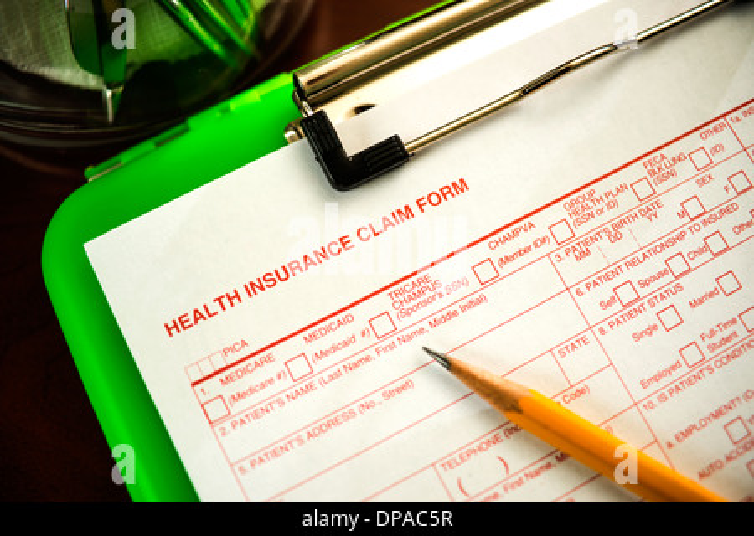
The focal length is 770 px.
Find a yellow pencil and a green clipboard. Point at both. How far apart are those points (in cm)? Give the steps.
Yellow pencil: at (575, 436), depth ≈ 14.6 cm
Green clipboard: at (119, 206), depth ≈ 15.6 cm
Gap across the image ≈ 10.1 cm
Depth gap = 15.6 − 14.6 = 1.0 cm
Distance = √(gap across the image² + depth gap²) = √(10.1² + 1.0²) = 10.1 cm
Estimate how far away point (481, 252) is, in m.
0.154
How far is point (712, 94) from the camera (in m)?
0.161
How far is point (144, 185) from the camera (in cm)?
15.6
